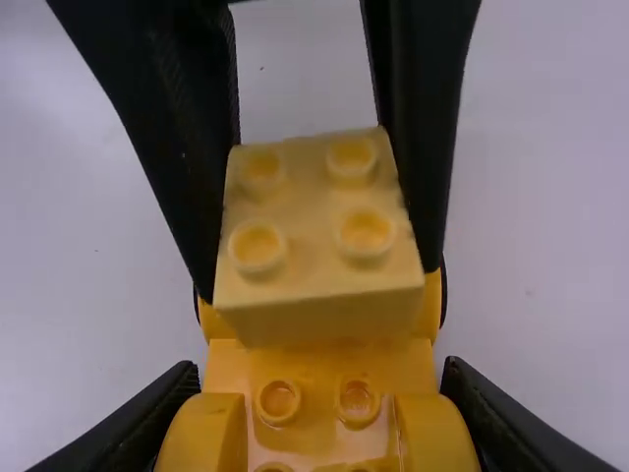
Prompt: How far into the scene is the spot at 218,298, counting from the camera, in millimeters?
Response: 64

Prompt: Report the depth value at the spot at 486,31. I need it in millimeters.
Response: 193

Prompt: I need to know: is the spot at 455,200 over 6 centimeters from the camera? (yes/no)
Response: yes

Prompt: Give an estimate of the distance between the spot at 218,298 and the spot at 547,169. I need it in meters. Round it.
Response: 0.13

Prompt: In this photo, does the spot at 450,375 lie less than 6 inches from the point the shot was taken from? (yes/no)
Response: yes

